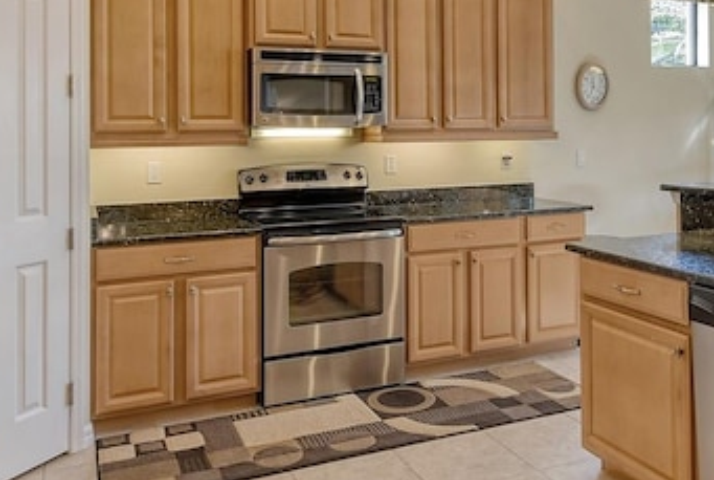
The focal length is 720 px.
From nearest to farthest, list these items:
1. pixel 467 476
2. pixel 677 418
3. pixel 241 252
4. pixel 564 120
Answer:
1. pixel 677 418
2. pixel 467 476
3. pixel 241 252
4. pixel 564 120

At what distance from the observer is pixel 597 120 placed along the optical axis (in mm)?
4911

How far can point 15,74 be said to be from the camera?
2.84 meters

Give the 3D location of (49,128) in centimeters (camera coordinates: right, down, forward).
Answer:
(-124, -46, 300)

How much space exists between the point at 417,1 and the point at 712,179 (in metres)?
2.90

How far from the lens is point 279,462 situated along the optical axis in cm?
315

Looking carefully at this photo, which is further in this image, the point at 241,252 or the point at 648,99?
the point at 648,99

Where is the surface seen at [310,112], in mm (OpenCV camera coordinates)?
(-242, -692, 3835)

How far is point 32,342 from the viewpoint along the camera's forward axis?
10.0 feet

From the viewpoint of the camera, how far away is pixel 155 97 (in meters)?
3.56

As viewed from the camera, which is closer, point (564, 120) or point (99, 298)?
point (99, 298)

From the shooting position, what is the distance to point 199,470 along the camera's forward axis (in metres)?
3.10

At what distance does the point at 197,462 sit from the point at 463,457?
111 centimetres

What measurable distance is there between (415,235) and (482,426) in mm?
1039

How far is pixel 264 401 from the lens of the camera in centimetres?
369

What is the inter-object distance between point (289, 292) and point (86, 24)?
1.54m

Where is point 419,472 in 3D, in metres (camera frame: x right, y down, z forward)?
(0.26, 0.93, 3.02)

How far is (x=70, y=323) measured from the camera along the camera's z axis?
3.19 m

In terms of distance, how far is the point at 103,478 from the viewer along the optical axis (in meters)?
3.06

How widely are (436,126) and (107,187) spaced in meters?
1.83

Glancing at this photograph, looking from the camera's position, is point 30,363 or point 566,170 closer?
point 30,363

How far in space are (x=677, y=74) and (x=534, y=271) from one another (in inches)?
85.3

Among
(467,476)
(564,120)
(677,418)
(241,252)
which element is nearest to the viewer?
(677,418)
